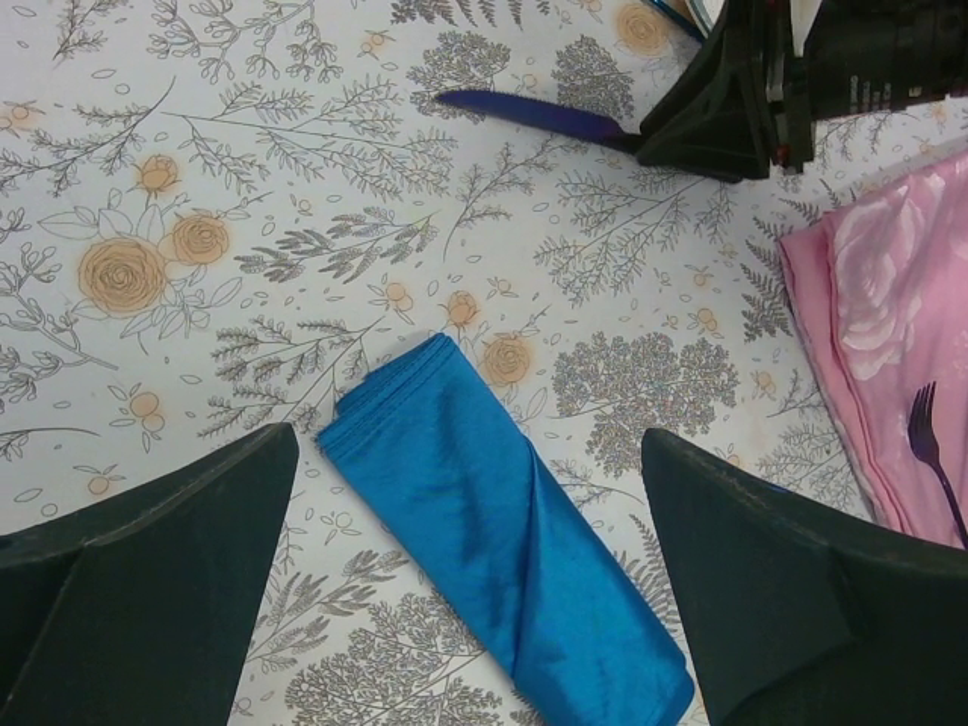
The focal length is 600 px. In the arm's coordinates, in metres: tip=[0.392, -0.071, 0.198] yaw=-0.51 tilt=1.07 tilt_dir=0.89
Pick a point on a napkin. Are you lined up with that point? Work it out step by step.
Napkin: pixel (421, 437)
Where the gripper would land if it went straight down: (378, 455)
Error right in the picture ≈ 0.022 m
Error up in the picture ≈ 0.009 m
Picture right, in the arm's axes = (cos(yaw), sin(yaw)) = (cos(-0.51), sin(-0.51)) = (0.873, -0.488)
Picture up, in the arm's axes = (-sin(yaw), cos(yaw)) = (0.488, 0.873)
Move = error right * picture right + error up * picture up = 0.022 * (0.873, -0.488) + 0.009 * (0.488, 0.873) = (0.024, -0.003) m
New position = tip + move = (0.392, -0.071) + (0.024, -0.003) = (0.416, -0.074) m
Distance to move = sqrt(0.024^2 + (-0.003)^2) = 0.024 m
Lined up (within 0.02 m)? 0.024 >= 0.02, so no
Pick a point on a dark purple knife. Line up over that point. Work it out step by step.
Dark purple knife: pixel (590, 127)
Where the gripper would land if it went straight down: (378, 455)
Error right in the picture ≈ 0.129 m
Error up in the picture ≈ 0.207 m
Picture right, in the arm's axes = (cos(yaw), sin(yaw)) = (cos(-0.51), sin(-0.51)) = (0.873, -0.488)
Picture up, in the arm's axes = (-sin(yaw), cos(yaw)) = (0.488, 0.873)
Move = error right * picture right + error up * picture up = 0.129 * (0.873, -0.488) + 0.207 * (0.488, 0.873) = (0.214, 0.118) m
New position = tip + move = (0.392, -0.071) + (0.214, 0.118) = (0.606, 0.047) m
Distance to move = sqrt(0.214^2 + 0.118^2) = 0.244 m
Lined up before moving (within 0.02 m)? 0.244 >= 0.02, so no
